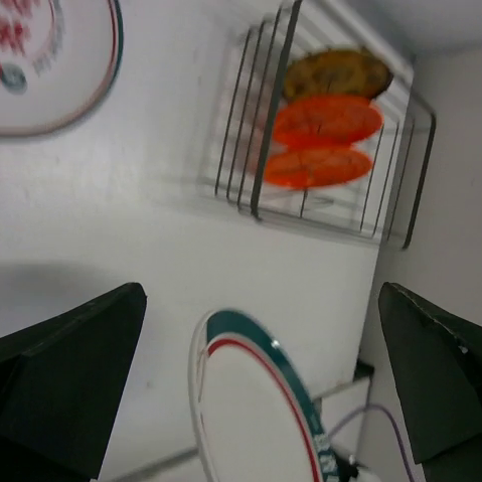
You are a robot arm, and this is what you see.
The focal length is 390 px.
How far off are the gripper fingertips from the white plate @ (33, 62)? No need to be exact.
I'd put it at 0.31 metres.
